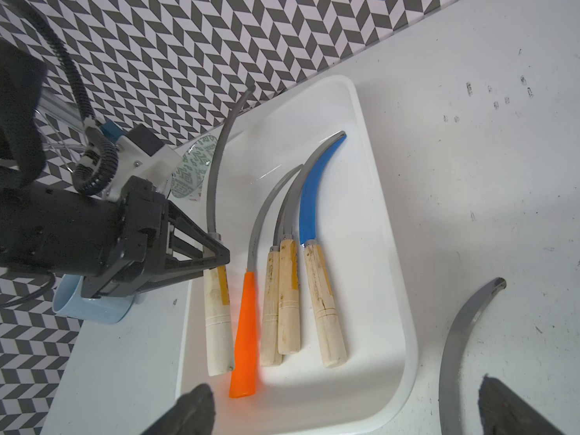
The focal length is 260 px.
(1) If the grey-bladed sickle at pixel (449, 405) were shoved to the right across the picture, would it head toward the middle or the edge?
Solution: the edge
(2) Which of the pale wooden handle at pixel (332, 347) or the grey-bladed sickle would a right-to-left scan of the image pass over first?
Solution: the grey-bladed sickle
